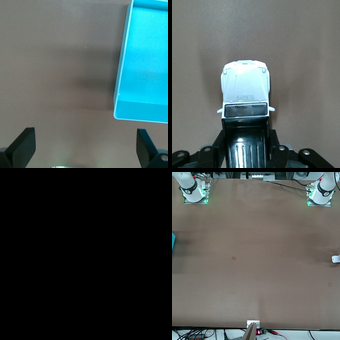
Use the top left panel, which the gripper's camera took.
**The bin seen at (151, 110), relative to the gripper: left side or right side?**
right

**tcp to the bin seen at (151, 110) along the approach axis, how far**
36.3 centimetres

